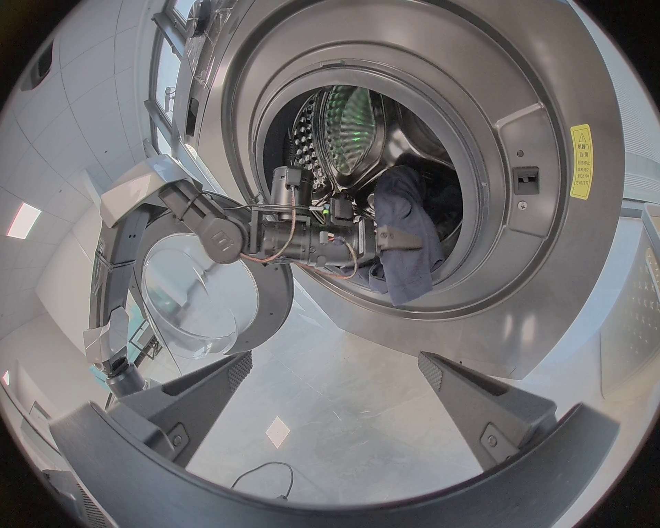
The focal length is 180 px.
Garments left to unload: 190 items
- From where the camera is, is the garment at (x=410, y=270) the more distant one compared to the point at (x=364, y=400)?
= No
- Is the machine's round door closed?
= No, it's open.
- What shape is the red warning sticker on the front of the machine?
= The sticker is yellow, and it's rectangular.
- Quick one: depth of the point at (x=433, y=402)? I need it in centimetres. No need to be exact.
= 33
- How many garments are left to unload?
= 190 items
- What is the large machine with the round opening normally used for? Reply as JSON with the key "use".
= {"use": "washing clothes"}
